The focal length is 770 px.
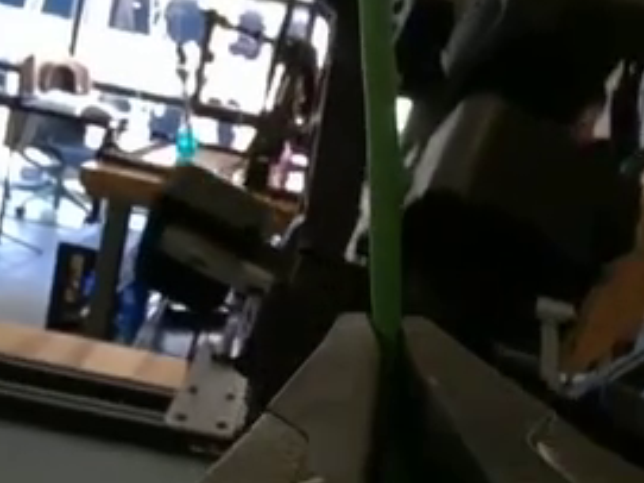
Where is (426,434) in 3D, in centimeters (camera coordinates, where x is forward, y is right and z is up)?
(8.3, 1.1, -2.1)

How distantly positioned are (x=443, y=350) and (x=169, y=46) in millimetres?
4292

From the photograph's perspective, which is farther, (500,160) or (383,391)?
(500,160)

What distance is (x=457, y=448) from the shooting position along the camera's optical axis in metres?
0.072

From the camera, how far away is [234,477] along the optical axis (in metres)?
0.063

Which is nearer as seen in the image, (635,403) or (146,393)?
(635,403)

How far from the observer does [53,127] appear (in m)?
3.869

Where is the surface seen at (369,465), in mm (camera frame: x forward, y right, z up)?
(68, 4, -20)

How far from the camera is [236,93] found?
149.46 inches

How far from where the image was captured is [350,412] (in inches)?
2.93

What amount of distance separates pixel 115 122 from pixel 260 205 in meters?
3.874

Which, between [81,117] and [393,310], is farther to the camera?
[81,117]

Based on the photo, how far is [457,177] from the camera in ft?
0.685

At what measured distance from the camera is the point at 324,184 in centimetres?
53.8

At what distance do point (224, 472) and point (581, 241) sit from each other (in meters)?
0.163

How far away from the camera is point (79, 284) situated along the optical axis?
96.50 inches

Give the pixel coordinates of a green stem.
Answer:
(379, 143)

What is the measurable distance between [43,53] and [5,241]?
1020mm
